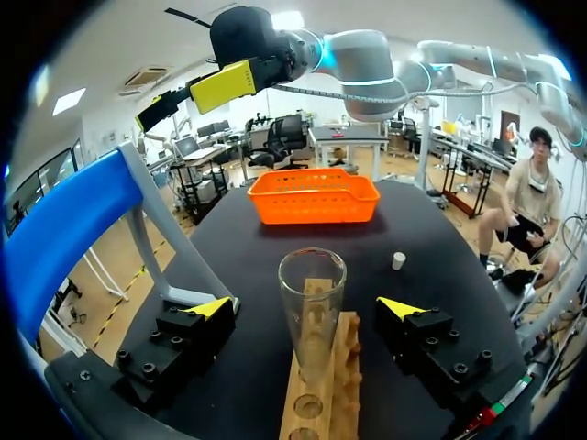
**Question:** Give me the depth of the spot at pixel <360, 212>. Tell me briefly.
**Answer:** Depth: 0.421 metres.

**Question:** What depth does the camera see the spot at pixel <245, 285> at? Tell me briefly.
**Answer:** It's about 0.316 metres away.

**Question:** I need to know if the spot at pixel <172, 302> is closer than 0.18 metres to the camera.
**Answer:** No.

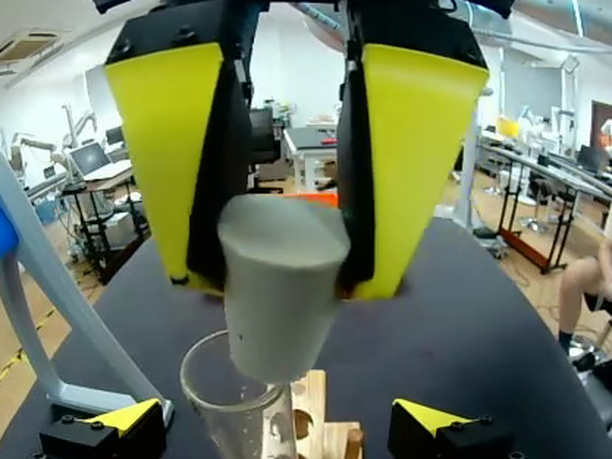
**Question:** Give me the depth of the spot at pixel <512, 417>. Tell me briefly.
**Answer:** Depth: 0.218 metres.

**Question:** What depth does the camera see the spot at pixel <485, 374> at? Tell me briefly.
**Answer:** It's about 0.273 metres away.

**Question:** I need to know if the spot at pixel <313, 87> is closer than 9 metres to the camera.
**Answer:** Yes.

